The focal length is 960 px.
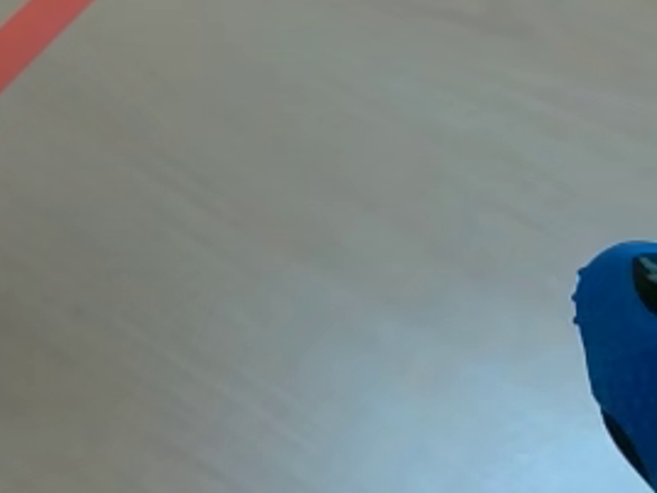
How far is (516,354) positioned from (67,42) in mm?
212

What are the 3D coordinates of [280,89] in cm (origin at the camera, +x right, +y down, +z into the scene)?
(-2.0, -6.3, 38.8)

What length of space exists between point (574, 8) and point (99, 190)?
23.0 cm

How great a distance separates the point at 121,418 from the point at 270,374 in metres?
0.053

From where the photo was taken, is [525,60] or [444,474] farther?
[525,60]

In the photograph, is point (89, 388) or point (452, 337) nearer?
point (89, 388)

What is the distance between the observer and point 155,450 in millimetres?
312

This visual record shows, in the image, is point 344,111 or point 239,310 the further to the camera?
point 344,111

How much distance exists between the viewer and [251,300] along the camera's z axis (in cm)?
34.3

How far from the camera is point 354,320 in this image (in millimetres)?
348

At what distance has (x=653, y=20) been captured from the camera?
443mm

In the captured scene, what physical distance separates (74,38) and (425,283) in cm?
17.0

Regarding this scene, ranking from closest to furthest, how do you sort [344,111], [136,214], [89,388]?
[89,388], [136,214], [344,111]

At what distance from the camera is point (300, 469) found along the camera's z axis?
0.319 m

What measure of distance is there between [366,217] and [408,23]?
10.0 centimetres

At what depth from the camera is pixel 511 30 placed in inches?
16.74

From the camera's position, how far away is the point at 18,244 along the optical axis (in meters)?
0.336

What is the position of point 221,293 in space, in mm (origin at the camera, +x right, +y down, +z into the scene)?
(-38, 17, 342)

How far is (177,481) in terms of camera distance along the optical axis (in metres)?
0.309

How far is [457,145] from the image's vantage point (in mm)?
391

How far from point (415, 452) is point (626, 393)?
22.9cm

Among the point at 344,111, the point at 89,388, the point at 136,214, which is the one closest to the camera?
the point at 89,388

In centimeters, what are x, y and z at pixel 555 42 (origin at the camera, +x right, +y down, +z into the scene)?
(9.9, -8.9, 42.7)
